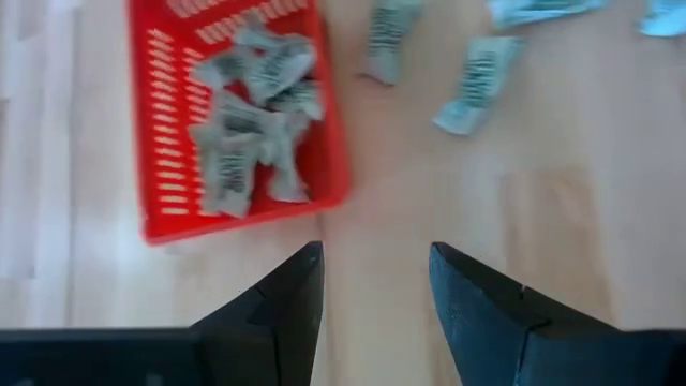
required lateral move for the bin seen at x=173, y=137: Left.
remaining stroke from the jaw tips to the bin seen at x=173, y=137: 10.7 cm.
fingers-to-bin seen at x=173, y=137 vertical offset, gripper frame: 1.8 cm up.
